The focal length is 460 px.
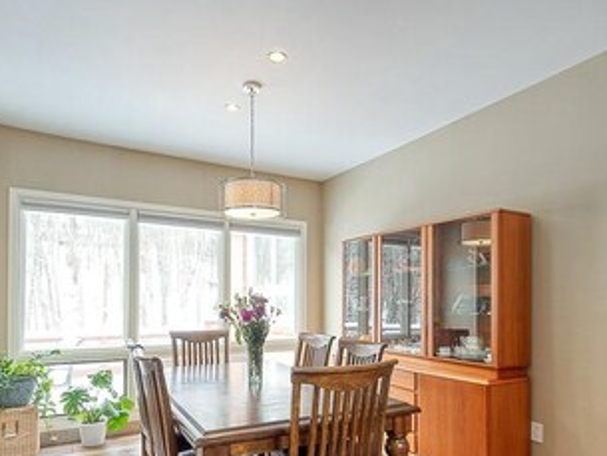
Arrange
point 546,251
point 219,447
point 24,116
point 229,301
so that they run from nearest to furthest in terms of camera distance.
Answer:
point 219,447 → point 546,251 → point 24,116 → point 229,301

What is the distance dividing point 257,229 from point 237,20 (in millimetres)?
2909

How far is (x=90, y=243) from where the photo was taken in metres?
4.40

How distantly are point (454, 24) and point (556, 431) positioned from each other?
2.45 m

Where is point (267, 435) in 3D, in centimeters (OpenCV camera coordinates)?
(-15, 86, 182)

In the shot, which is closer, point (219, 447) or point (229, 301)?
point (219, 447)

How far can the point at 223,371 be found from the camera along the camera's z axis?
3.17m

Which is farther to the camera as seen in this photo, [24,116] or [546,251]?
[24,116]

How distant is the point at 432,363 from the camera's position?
3.28 m

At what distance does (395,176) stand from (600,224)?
80.5 inches

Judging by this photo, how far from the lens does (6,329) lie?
3930 millimetres

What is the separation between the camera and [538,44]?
8.92 feet

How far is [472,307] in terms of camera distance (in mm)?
3225

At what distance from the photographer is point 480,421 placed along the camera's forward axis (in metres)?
2.72

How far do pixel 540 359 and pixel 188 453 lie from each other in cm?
224

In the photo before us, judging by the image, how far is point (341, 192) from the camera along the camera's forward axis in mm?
5292

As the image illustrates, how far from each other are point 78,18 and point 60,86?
3.07 feet

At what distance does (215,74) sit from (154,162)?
1.88 metres

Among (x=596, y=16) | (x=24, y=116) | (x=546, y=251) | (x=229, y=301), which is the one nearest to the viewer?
(x=596, y=16)

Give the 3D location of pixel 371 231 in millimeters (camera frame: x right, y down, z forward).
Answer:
(690, 81, 4690)

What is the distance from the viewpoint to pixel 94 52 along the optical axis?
2.89 m

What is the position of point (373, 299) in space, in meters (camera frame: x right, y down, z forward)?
(0.63, 0.67, 4.09)

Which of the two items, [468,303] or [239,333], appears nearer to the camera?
[239,333]
